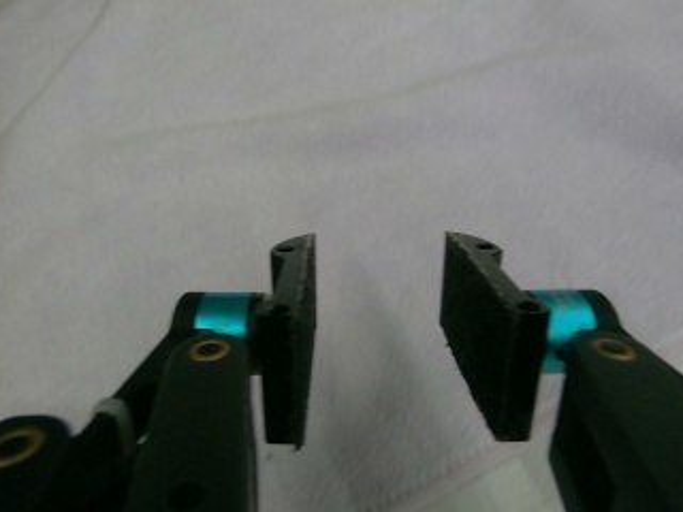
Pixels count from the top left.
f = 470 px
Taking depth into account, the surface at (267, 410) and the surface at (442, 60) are 18.9 cm apart.
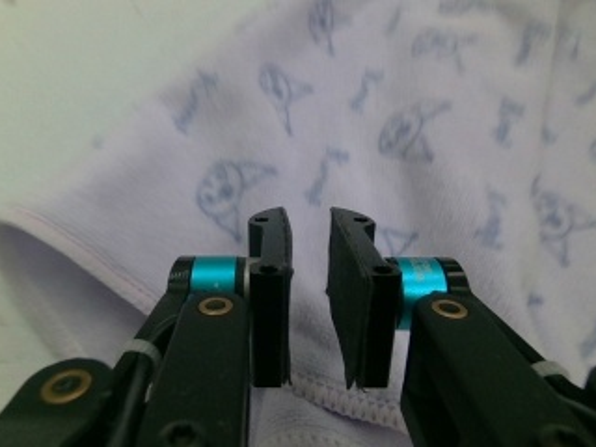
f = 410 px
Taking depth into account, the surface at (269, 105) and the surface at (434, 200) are 7.6 cm apart.
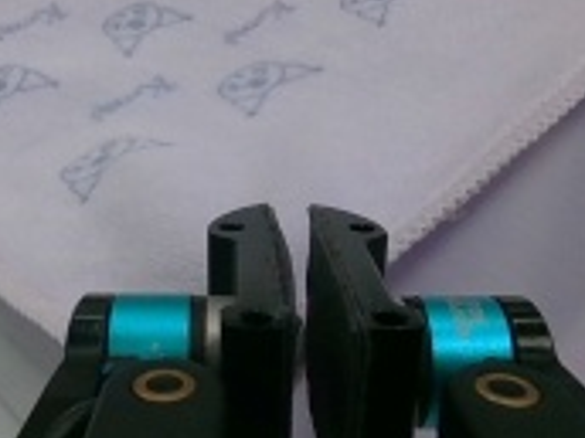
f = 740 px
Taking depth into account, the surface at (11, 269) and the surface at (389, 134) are 10.5 cm apart.
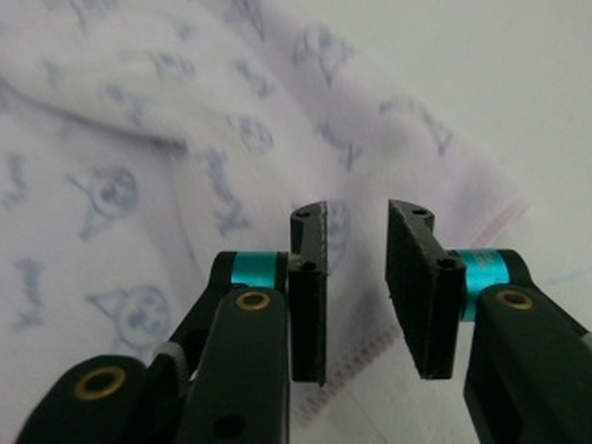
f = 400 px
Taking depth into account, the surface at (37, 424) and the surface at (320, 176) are 12.2 cm apart.
